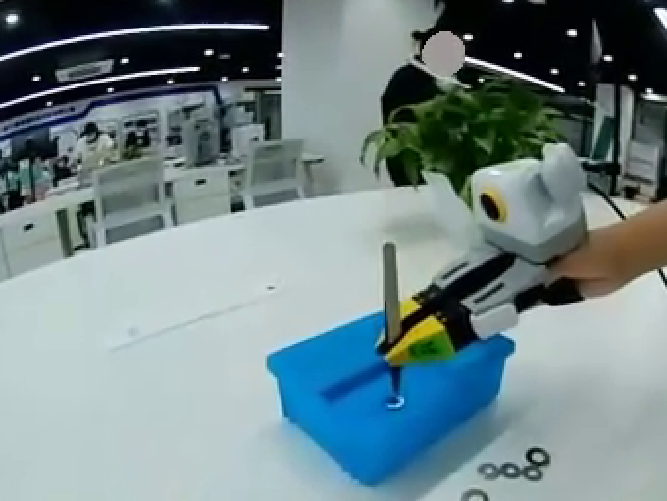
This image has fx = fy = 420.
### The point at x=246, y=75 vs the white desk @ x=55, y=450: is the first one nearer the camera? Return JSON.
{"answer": false}

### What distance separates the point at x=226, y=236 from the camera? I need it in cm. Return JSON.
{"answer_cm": 89.9}

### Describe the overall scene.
A hand-held gripper with yellow and black jaws is working over a blue plastic bin on a white table, with a few metal rings lying nearby. A leafy green plant sits further back on the table. Behind it is an office with chairs, desks and some people.

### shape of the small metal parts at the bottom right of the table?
Flat round rings

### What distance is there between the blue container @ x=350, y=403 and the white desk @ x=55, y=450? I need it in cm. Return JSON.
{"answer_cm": 26.7}

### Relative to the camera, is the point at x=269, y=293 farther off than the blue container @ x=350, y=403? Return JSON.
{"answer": true}

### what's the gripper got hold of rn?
It's holding a slim grey stick-like tool with a dark lower end, pointing down at the blue bin.

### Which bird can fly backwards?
A hummingbird can fly backwards.

